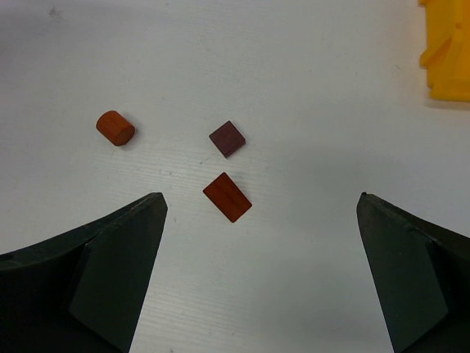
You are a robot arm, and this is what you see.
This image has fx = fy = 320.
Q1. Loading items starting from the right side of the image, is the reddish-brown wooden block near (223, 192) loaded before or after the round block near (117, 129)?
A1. Before.

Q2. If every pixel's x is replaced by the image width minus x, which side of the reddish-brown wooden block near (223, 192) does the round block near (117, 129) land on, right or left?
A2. Right.

